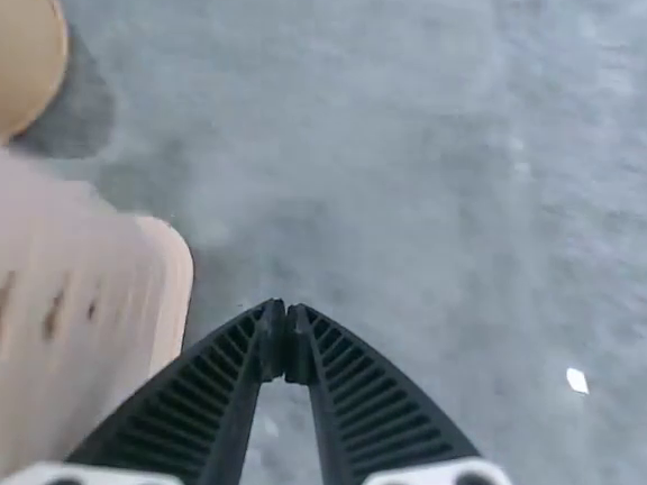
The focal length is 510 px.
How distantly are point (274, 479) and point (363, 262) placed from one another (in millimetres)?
77

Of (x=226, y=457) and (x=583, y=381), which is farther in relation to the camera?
(x=583, y=381)

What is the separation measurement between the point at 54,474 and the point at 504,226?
0.510ft

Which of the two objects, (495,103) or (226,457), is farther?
(495,103)

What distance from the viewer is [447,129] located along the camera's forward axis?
0.604 feet

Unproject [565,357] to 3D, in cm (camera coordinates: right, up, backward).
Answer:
(8.5, -4.0, -17.9)

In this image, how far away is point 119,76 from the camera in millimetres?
175

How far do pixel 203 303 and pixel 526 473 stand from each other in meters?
0.123

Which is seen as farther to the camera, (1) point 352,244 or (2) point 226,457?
(1) point 352,244

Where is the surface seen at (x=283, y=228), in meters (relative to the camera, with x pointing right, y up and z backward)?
(-0.014, 0.005, -0.175)

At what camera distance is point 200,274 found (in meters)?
0.171

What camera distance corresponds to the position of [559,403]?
177 mm

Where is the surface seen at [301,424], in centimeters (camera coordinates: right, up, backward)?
(-0.7, -6.0, -16.9)

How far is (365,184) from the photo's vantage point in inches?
7.05

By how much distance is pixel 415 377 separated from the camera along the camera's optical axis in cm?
17.4

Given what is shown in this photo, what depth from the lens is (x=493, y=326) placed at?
178 mm

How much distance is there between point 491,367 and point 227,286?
95 mm

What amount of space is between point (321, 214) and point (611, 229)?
10.7 centimetres

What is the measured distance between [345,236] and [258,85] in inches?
2.43

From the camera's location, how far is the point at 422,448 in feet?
0.278

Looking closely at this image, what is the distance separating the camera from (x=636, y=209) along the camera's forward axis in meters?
0.188
